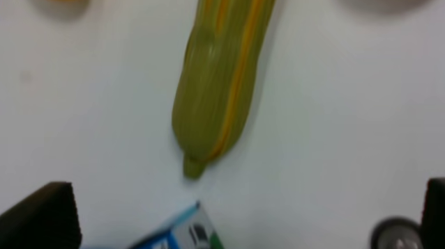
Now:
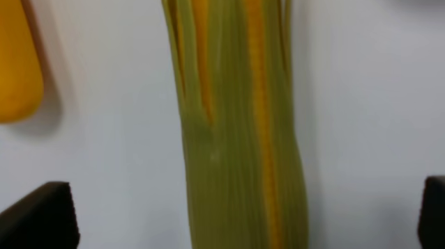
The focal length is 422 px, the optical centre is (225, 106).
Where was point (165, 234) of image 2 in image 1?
[143, 112]
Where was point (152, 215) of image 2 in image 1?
[137, 98]
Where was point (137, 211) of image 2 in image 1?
[125, 92]
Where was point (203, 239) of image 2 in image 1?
[188, 100]
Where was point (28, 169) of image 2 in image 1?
[43, 42]
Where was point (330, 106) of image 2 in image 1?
[284, 52]
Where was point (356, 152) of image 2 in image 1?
[290, 85]
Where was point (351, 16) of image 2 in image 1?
[313, 2]
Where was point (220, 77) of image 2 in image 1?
[232, 5]
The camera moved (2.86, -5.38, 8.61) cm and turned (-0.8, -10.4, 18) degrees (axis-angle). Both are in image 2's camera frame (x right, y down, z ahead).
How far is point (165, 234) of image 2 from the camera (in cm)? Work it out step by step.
Same point in image 1: (143, 112)
Lens distortion: small
With the camera's turn undone = (143, 112) rotated by (0.8, 10.4, -18) degrees = (224, 119)
Parallax in y = 119 - 234 = -115 px
Pixels from centre = 119 - 106 = 13 px
Depth = (focal length × move down - pixels from centre × move ahead) / parallax = (422 × (-5.38) - 13 × 8.61) / (-115) = (-2270.36 - 111.93) / (-115) = -2382.29 / (-115) = 20.7 cm
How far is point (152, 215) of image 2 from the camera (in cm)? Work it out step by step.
Same point in image 1: (137, 98)
Lens distortion: small
With the camera's turn undone = (137, 98) rotated by (0.8, 10.4, -18) degrees = (214, 108)
Parallax in y = 108 - 215 = -107 px
Pixels from centre = 108 - 106 = 2 px
Depth = (focal length × move down - pixels from centre × move ahead) / parallax = (422 × (-5.38) - 2 × 8.61) / (-107) = (-2270.36 - 17.22) / (-107) = -2287.58 / (-107) = 21.4 cm
